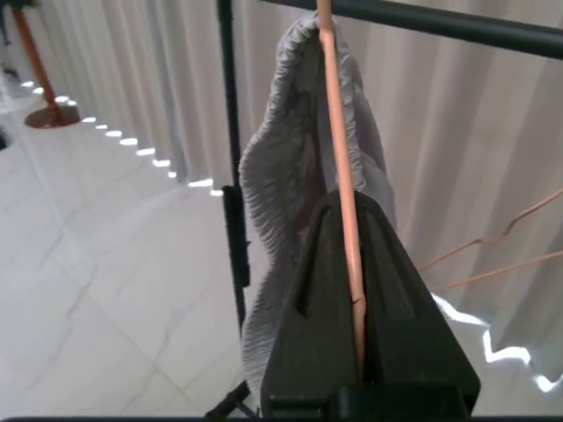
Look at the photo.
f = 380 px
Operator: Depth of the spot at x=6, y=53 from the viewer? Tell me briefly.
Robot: Along the camera's viewing axis, the spot at x=6, y=53 is 114.9 in out.
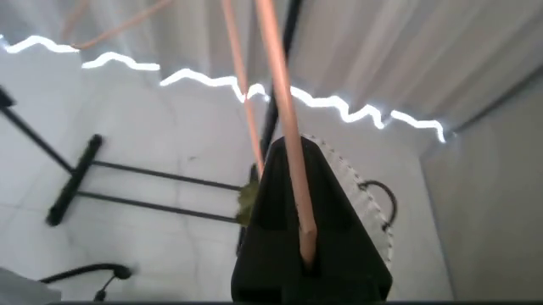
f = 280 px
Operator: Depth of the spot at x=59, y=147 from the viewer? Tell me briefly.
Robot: Along the camera's viewing axis, the spot at x=59, y=147 is 46.2 in out.
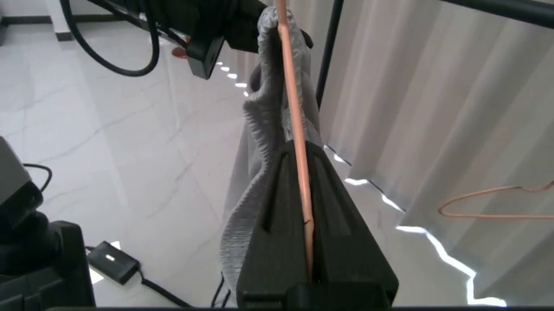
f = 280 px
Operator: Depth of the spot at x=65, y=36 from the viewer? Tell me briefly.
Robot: Along the camera's viewing axis, the spot at x=65, y=36 is 115.4 in out.
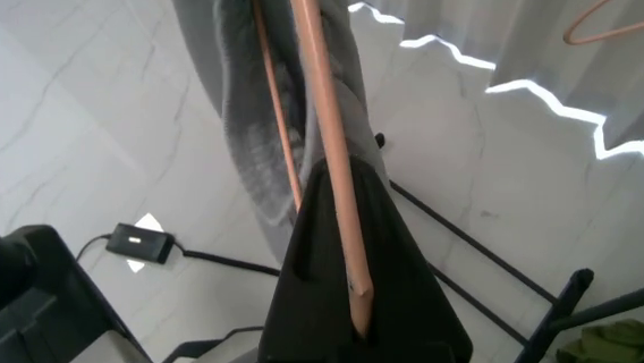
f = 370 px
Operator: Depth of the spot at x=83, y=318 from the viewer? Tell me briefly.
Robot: Along the camera's viewing axis, the spot at x=83, y=318 is 16.6 in out.
